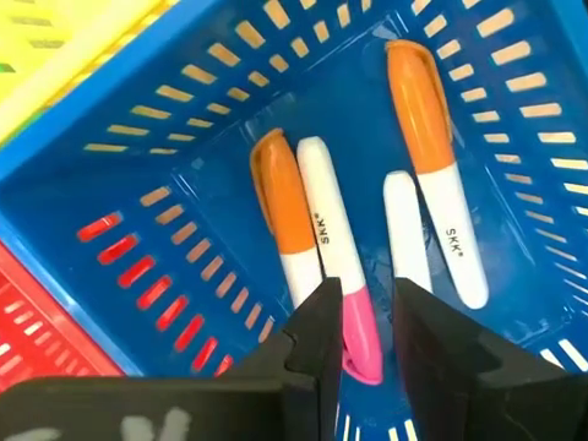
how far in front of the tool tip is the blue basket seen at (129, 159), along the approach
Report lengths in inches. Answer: 0.3 in
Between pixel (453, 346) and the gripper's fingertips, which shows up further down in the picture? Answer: Pixel (453, 346)
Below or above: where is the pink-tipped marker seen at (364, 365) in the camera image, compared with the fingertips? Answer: Below
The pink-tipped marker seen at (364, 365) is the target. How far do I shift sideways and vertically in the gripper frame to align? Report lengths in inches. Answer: Right: 0.1 in and down: 1.5 in
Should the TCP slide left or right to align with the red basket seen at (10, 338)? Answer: Left
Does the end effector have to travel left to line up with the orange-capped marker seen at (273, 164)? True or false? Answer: True
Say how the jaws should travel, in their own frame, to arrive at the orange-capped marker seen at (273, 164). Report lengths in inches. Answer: Left: 1.1 in, up: 1.2 in and forward: 0.9 in
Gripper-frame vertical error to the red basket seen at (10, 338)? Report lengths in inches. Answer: Down: 1.6 in
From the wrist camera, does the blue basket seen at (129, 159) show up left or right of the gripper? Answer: Left
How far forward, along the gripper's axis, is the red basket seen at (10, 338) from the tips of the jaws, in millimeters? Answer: 30 mm
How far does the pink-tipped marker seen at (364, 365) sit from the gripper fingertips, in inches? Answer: 1.5 in
